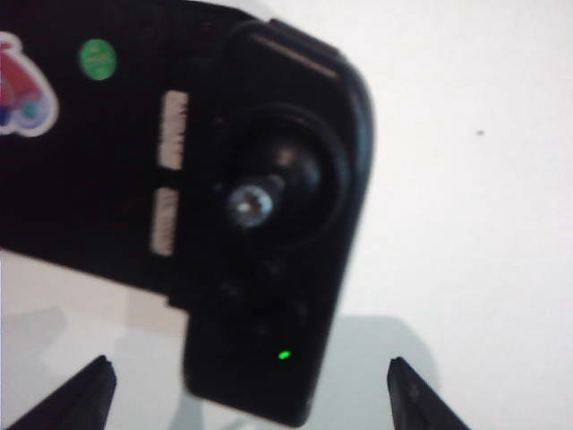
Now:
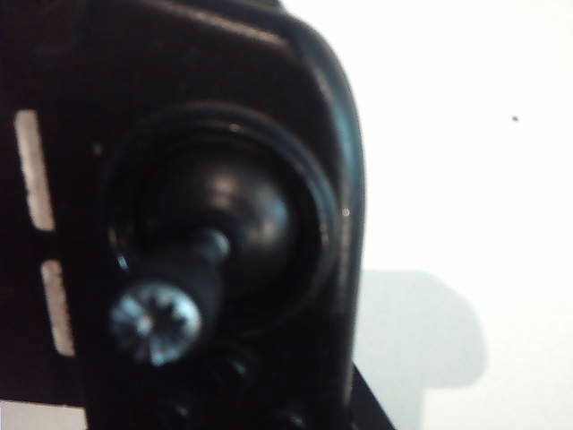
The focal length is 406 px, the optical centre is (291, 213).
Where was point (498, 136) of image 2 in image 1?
[465, 143]
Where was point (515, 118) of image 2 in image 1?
[480, 132]
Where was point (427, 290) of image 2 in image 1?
[402, 251]
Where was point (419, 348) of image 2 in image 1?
[390, 297]
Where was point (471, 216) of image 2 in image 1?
[440, 198]
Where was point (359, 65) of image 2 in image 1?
[376, 80]
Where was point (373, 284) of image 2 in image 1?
[364, 241]
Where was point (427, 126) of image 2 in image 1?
[417, 129]
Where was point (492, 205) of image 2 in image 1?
[456, 192]
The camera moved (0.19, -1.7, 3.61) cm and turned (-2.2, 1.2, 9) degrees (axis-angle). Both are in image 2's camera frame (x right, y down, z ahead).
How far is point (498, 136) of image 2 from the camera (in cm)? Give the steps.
In image 1: (465, 143)
Lens distortion: small
With the camera's turn undone = (465, 143) rotated by (2.2, -1.2, -9) degrees = (442, 102)
Shift in x = 442 − 498 = -56 px
Pixels from centre = 442 − 291 = 151 px
Depth = (focal length × move right − pixels from centre × move ahead) / shift = (406 × 0.19 − 151 × 3.61) / (-56) = (77.14 − 545.11) / (-56) = -467.97 / (-56) = 8.4 cm
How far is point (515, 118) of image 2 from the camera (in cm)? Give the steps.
In image 1: (480, 132)
Lens distortion: small
With the camera's turn undone = (480, 132) rotated by (2.2, -1.2, -9) degrees = (455, 88)
Shift in x = 455 − 515 = -60 px
Pixels from centre = 455 − 291 = 164 px
Depth = (focal length × move right − pixels from centre × move ahead) / shift = (406 × 0.19 − 164 × 3.61) / (-60) = (77.14 − 592.04) / (-60) = -514.9 / (-60) = 8.6 cm
